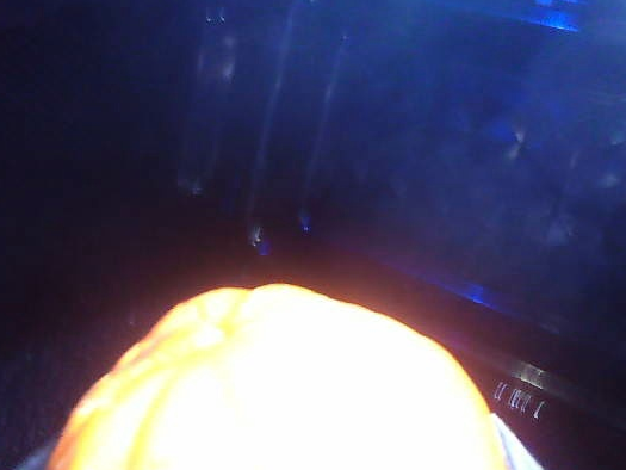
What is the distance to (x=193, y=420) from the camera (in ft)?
0.23

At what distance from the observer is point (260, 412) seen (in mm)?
71

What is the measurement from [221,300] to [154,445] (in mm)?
29

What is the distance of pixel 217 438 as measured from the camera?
0.07 metres

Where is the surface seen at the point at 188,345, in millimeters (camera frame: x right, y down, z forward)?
(-19, 17, 84)

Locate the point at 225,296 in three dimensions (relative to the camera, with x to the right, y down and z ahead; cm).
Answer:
(-1.5, 1.1, 9.4)

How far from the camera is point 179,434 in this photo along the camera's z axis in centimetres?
6.9

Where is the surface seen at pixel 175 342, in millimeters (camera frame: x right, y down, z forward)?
(-21, 17, 85)

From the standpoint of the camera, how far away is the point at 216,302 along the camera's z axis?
0.09 m

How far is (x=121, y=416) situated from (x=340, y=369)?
0.098 feet

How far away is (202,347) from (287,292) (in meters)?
0.02

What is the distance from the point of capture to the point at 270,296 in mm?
91

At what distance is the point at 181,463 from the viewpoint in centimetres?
6.6

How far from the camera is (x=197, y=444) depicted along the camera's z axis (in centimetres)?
6.8

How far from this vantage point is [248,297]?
9.2cm
